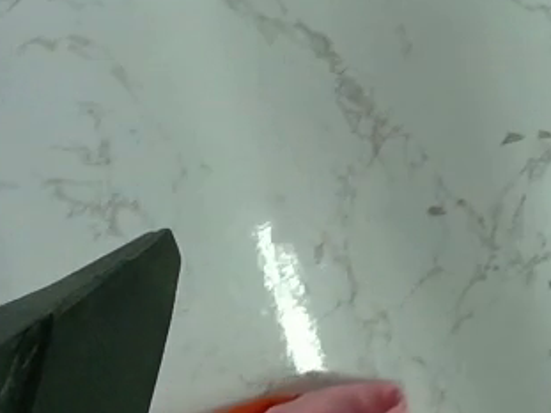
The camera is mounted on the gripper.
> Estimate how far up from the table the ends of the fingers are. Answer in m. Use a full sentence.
The tool tip's height over the table is 0.260 metres.
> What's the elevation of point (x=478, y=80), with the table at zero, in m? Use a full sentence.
Measured up from the table, point (x=478, y=80) is at 0.000 metres.
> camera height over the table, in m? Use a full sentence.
The lens's height over the table is 0.409 metres.
